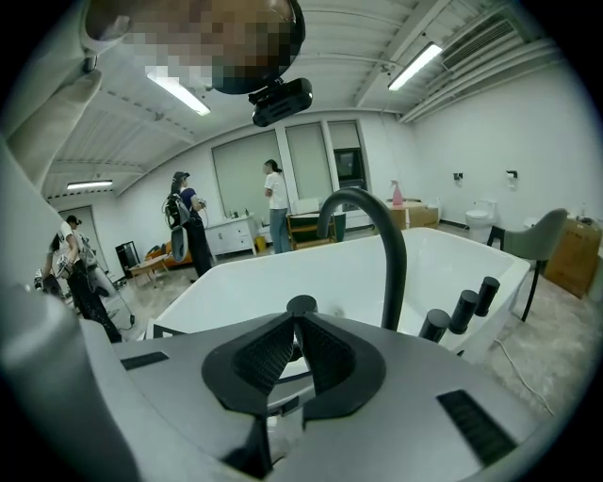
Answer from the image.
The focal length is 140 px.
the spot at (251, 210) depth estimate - 292.8 cm.
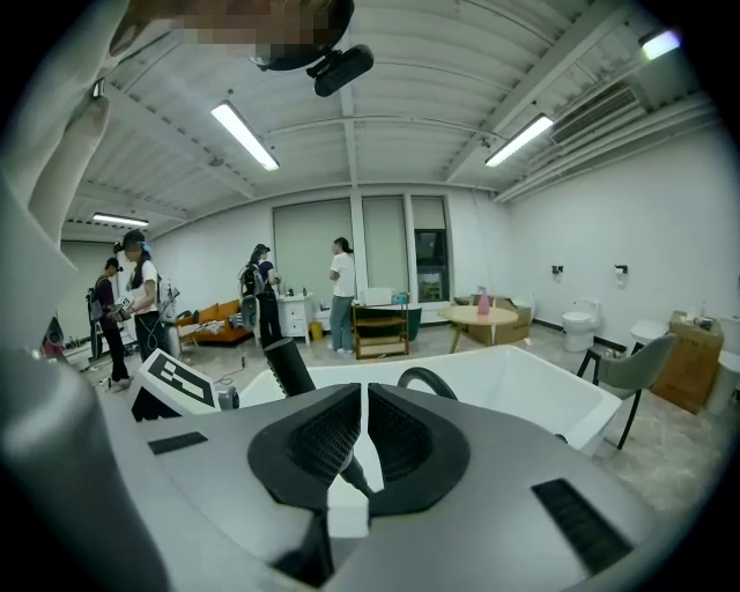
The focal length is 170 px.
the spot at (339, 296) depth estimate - 205.0 cm.
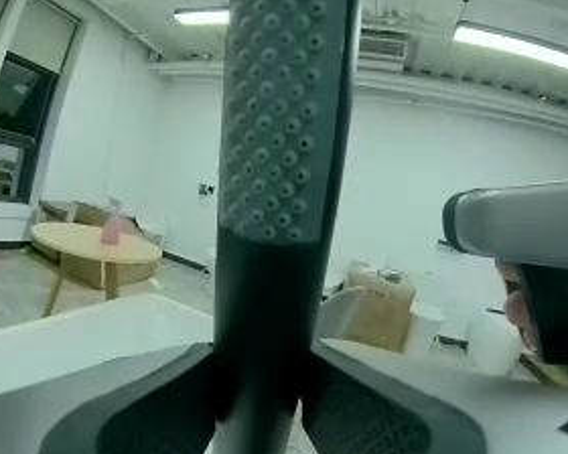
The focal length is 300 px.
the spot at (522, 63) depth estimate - 225.6 cm.
